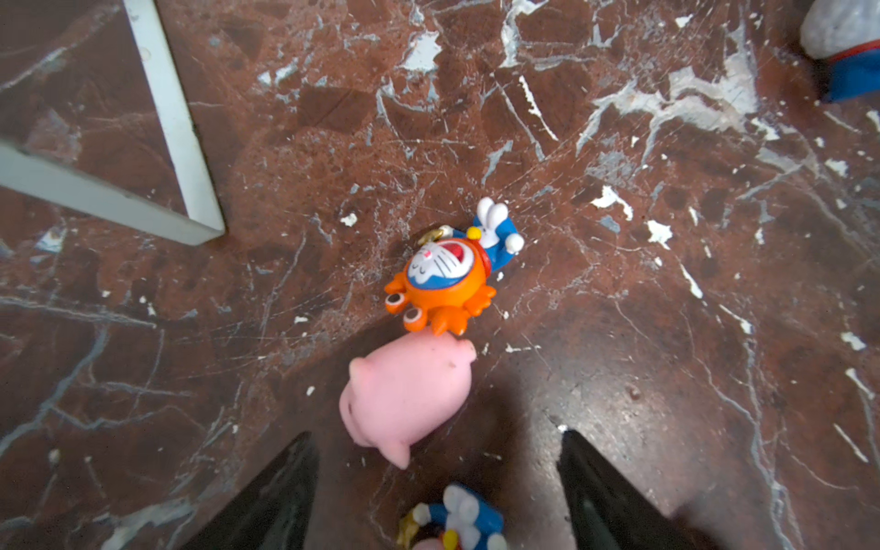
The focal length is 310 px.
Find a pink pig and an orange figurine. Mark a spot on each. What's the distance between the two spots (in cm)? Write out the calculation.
Pink pig: at (408, 388), depth ≈ 9.4 cm
Orange figurine: at (447, 294), depth ≈ 9.6 cm
Offset across the image ≈ 2.9 cm
Depth offset = 9.6 - 9.4 = 0.2 cm
Straight-line distance = sqrt(offset across the image^2 + depth offset^2) = sqrt(2.9^2 + 0.2^2) = 2.9 cm
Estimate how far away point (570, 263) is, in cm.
12.5
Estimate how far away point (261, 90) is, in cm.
13.7
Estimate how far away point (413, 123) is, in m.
0.134
